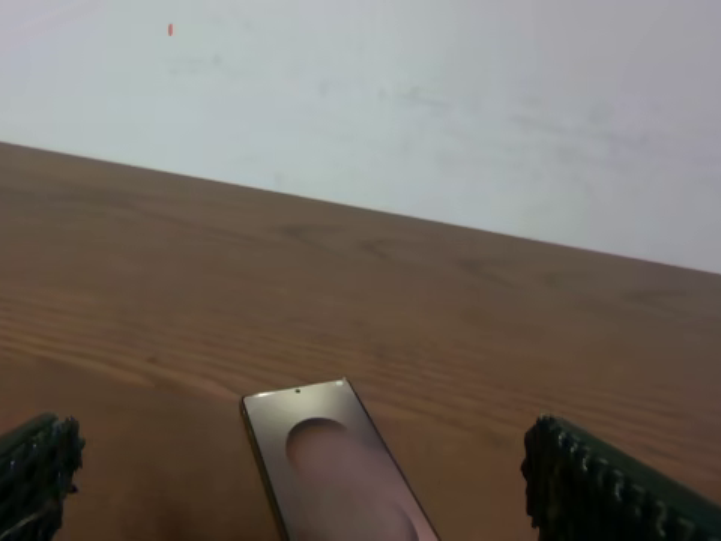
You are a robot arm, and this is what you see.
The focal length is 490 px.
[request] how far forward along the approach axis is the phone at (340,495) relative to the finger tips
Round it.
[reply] 12 cm
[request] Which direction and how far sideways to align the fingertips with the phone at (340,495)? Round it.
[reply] 2 cm to the right
